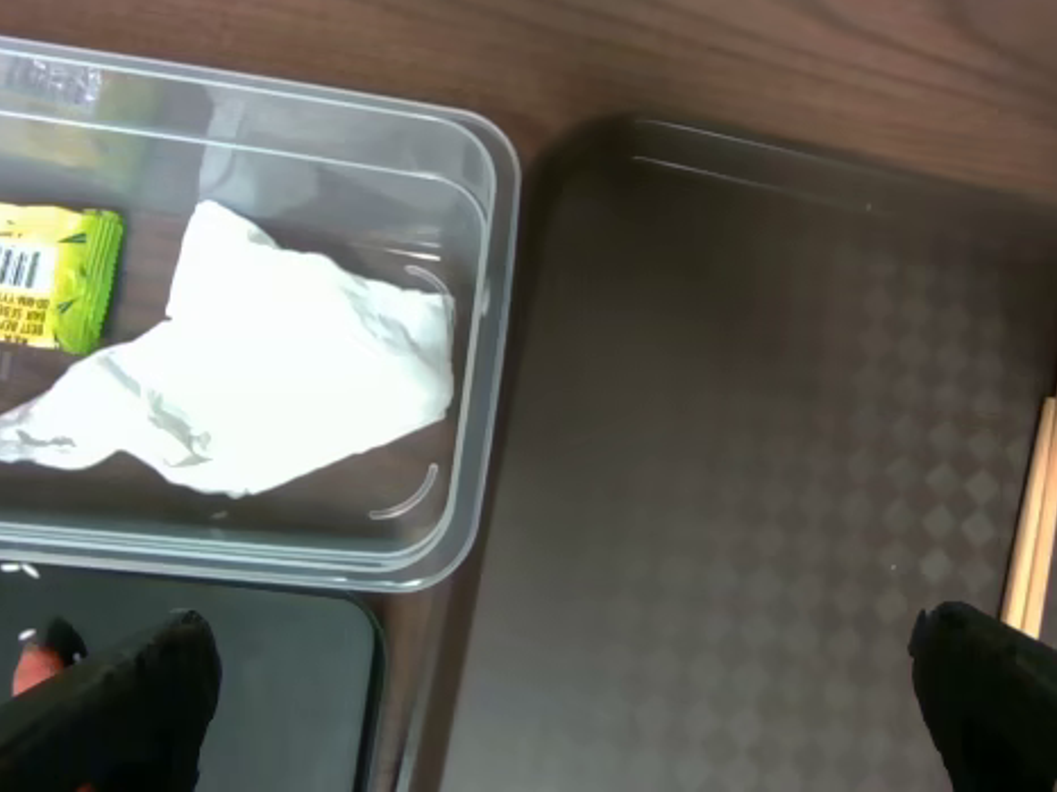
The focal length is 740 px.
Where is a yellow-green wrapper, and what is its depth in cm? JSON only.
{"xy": [7, 282], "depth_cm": 25.5}
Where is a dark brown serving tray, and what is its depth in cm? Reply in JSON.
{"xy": [790, 432], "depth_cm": 30.2}
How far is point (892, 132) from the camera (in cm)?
33.5
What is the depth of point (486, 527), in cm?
27.9
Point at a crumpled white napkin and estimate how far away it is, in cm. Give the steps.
Position in the image: (268, 361)
Edge pixels: (186, 487), (223, 208)
Size in the image = √((223 − 186)² + (487 − 208)²) = 281 px
Physical size ≈ 10.3 cm
Distance from the camera = focal length × physical size / size in the image = 740 × 10.3 / 281 = 27.1 cm
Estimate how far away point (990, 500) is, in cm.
30.6
